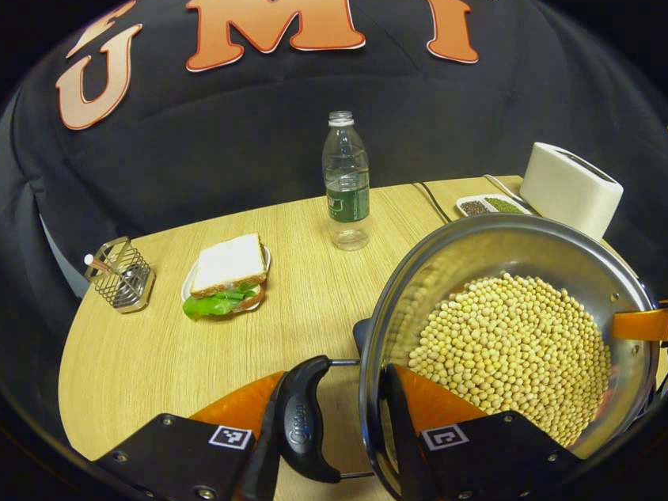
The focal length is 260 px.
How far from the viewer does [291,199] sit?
1.836ft

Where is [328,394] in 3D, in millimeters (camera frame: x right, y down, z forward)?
(-6, 163, 212)

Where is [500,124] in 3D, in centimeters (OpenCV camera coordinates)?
(43.9, -37.8, 47.1)

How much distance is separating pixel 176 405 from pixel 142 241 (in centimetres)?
47.2

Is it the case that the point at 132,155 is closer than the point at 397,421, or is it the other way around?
the point at 397,421

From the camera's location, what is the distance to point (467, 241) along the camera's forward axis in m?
0.180

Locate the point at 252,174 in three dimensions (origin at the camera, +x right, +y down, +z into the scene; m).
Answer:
(-0.178, -0.188, 0.501)

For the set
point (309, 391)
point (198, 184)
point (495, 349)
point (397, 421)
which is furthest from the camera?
point (198, 184)

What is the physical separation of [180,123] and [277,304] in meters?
0.442

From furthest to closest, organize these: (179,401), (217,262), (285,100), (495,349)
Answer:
(285,100) → (217,262) → (179,401) → (495,349)

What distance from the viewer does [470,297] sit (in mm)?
196

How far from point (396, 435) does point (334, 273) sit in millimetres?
283

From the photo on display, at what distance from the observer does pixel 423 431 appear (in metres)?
0.065

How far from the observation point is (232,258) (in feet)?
1.093

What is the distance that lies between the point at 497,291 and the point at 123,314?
1.743 feet

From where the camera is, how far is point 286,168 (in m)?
0.504

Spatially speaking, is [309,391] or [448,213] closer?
[309,391]

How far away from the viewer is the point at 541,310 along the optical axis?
0.548 feet

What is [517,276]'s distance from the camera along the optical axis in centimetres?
19.8

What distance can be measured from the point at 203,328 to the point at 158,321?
0.291 feet

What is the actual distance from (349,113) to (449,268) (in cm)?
23.1

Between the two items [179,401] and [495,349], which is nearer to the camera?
[495,349]

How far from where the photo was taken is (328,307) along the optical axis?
304 mm
